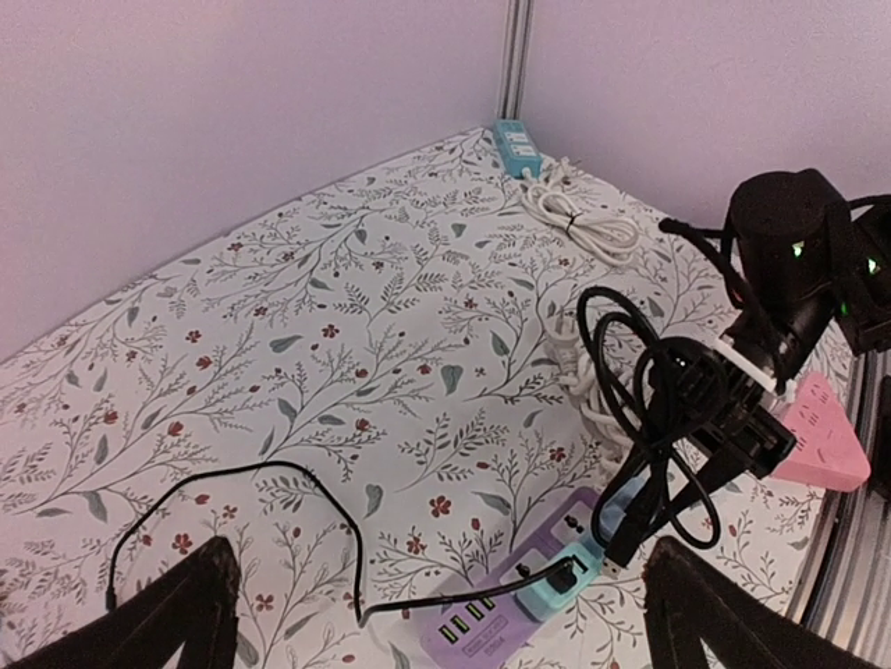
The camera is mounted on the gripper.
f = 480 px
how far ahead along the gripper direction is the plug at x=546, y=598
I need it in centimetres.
7.9 centimetres
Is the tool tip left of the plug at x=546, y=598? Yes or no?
yes
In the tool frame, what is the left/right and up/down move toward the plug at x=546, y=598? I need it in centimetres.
5.6 centimetres to the right, 13.7 centimetres down
